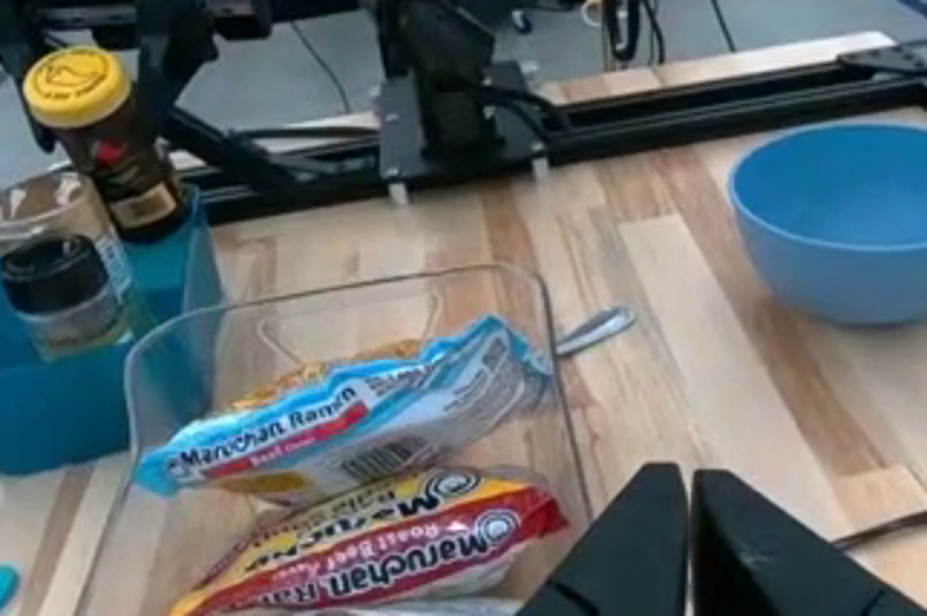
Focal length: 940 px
Does the yellow lid stretch wider than 8.4 cm? (yes/no)

No

How far does the teal bin lie from the point of view of this shot?

Around 45.3 cm

camera to the yellow lid distance pls

Around 48.0 cm

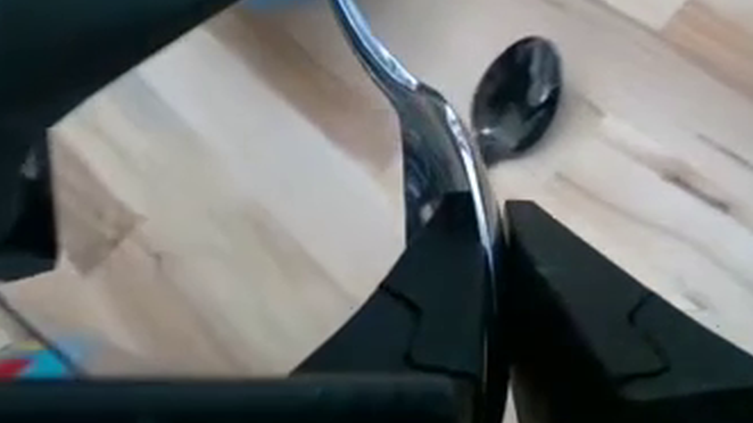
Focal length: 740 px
Does the spoon at [519, 89] stretch wider than 1.8 cm? (yes/no)

Yes

How far does the spoon at [519, 89] lie from the point of view of this shot?

Around 31.7 cm

camera to the thin metal utensil at [437, 144] distance pls

Around 10.5 cm

